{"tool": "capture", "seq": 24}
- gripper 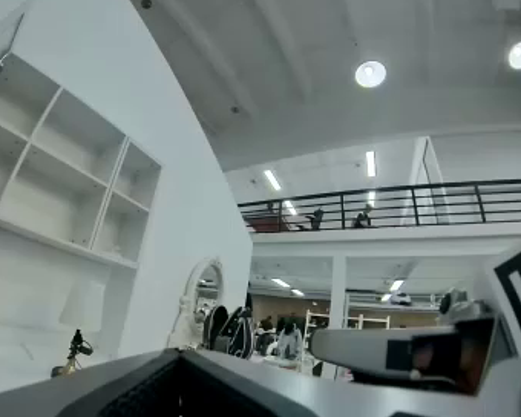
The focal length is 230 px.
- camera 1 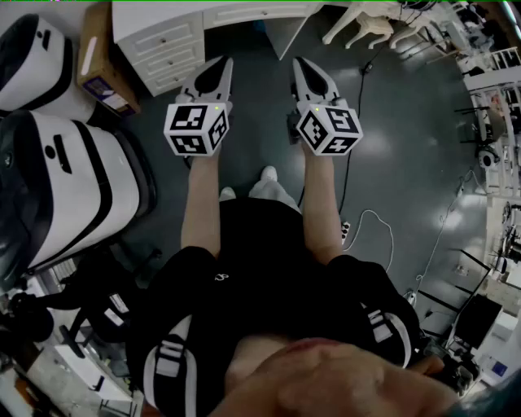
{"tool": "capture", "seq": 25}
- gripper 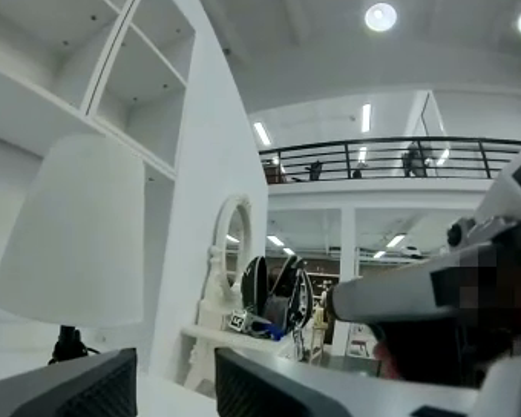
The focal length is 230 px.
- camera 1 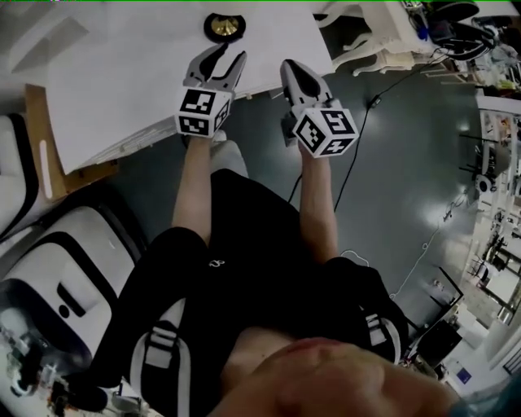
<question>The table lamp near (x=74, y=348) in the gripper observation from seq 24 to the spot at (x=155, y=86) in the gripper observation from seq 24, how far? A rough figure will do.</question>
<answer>77 inches</answer>
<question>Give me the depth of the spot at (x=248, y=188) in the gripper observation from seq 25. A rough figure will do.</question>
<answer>85 inches</answer>
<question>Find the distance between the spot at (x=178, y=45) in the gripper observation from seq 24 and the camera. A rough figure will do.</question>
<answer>176 inches</answer>
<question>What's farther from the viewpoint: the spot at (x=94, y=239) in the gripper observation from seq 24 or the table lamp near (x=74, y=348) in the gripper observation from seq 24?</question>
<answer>the spot at (x=94, y=239) in the gripper observation from seq 24</answer>
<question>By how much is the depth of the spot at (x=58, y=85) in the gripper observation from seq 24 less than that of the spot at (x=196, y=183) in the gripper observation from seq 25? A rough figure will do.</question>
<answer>20 inches</answer>
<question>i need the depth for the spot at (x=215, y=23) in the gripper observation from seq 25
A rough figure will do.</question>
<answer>175 inches</answer>
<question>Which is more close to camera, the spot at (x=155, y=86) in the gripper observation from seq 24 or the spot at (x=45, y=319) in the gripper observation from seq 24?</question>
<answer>the spot at (x=45, y=319) in the gripper observation from seq 24</answer>
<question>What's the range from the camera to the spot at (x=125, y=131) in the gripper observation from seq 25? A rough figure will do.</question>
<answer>27 inches</answer>
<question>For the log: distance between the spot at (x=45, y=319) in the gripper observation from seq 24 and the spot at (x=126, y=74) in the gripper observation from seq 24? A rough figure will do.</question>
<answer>69 inches</answer>
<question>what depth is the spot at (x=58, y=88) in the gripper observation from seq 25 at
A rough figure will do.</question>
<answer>16 inches</answer>
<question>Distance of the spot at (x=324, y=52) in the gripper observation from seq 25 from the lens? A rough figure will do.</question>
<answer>205 inches</answer>
